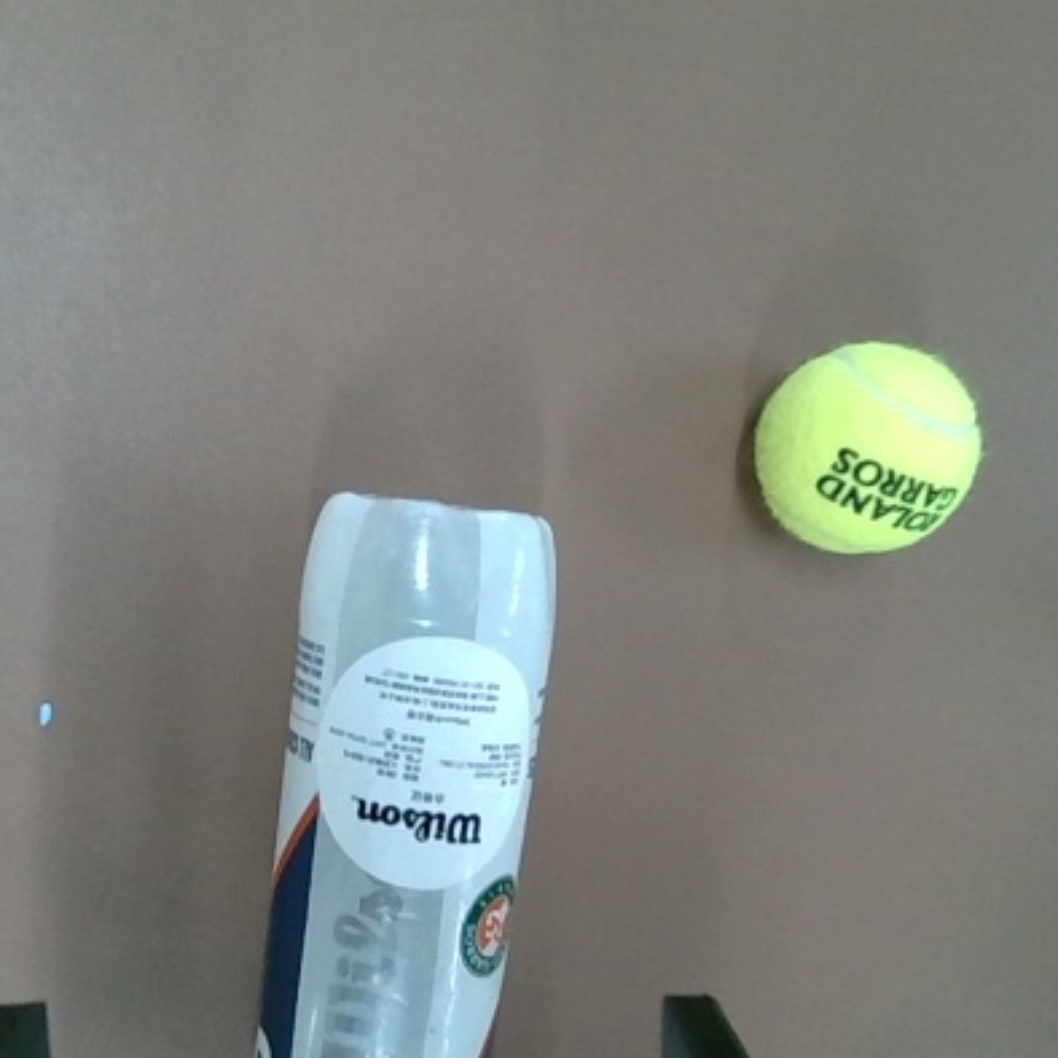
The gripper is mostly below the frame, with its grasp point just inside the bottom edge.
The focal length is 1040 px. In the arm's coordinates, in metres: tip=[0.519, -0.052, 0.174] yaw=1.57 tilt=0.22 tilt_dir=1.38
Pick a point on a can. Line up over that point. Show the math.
Can: pixel (428, 600)
Going straight down, the gripper lands at: (265, 736)
Offset right in the picture ≈ 0.039 m
Offset up in the picture ≈ 0.051 m
Picture right, in the arm's axes = (cos(yaw), sin(yaw)) = (cos(1.57), sin(1.57)) = (0.001, 1.000)
Picture up, in the arm's axes = (-sin(yaw), cos(yaw)) = (-1.000, 0.001)
Move = offset right × picture right + offset up × picture up = 0.039 × (0.001, 1.000) + 0.051 × (-1.000, 0.001) = (-0.051, 0.039) m
New position = tip + move = (0.519, -0.052) + (-0.051, 0.039) = (0.468, -0.013) m
Distance to move = √((-0.051)² + 0.039²) = 0.064 m
Already lined up (within 0.02 m)? 0.064 ≥ 0.02, so no
